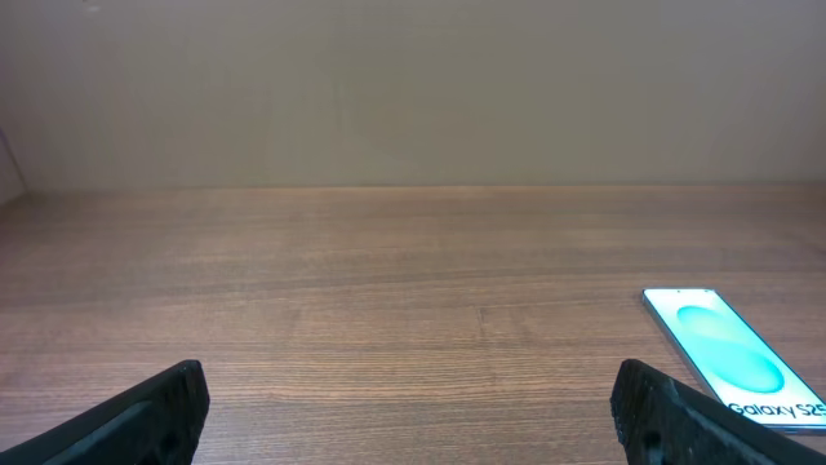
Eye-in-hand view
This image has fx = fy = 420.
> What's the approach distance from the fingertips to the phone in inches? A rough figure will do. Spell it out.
seven inches
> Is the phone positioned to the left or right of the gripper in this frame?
right
